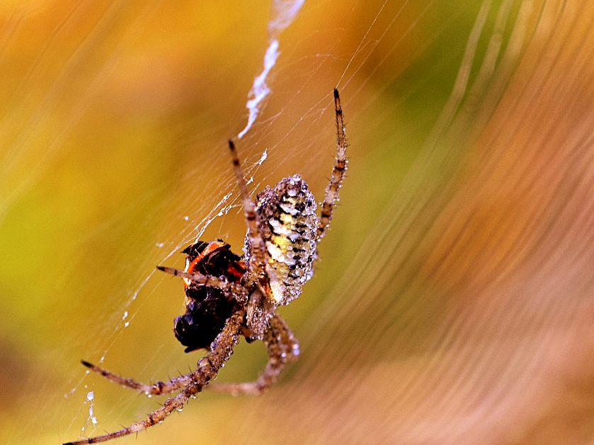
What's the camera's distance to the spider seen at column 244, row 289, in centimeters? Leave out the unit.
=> 5.1
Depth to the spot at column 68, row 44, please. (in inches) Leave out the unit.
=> 2.1
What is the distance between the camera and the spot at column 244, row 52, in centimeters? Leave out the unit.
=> 6.1
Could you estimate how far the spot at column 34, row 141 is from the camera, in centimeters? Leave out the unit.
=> 5.6
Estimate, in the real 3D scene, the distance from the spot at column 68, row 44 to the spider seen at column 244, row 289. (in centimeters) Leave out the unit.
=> 2.6
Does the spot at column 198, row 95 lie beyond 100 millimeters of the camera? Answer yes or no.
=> no
